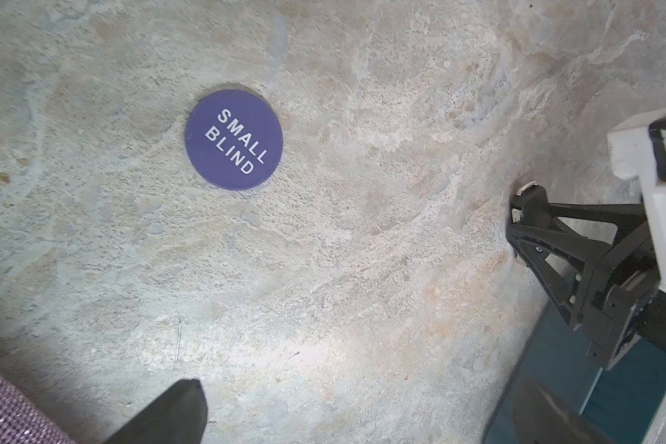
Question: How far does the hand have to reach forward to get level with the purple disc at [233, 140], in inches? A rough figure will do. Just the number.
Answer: 4

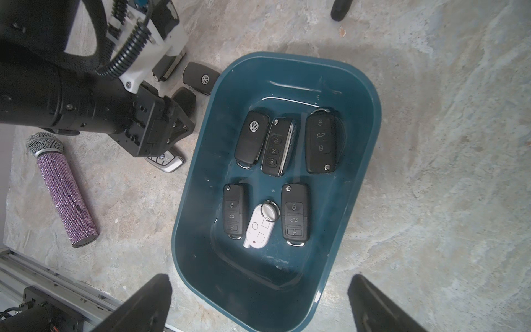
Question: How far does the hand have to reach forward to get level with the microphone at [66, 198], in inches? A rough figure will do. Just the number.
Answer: 9

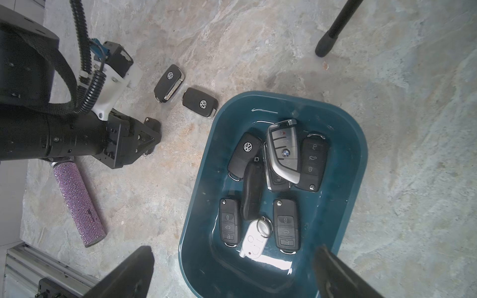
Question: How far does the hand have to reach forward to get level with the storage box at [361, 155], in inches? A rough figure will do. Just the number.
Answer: 3

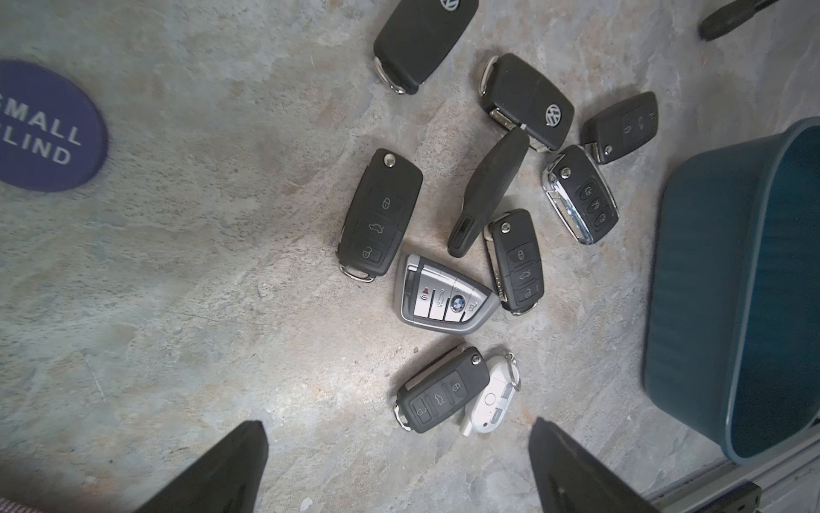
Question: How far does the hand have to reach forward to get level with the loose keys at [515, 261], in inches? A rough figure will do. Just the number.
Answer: 4

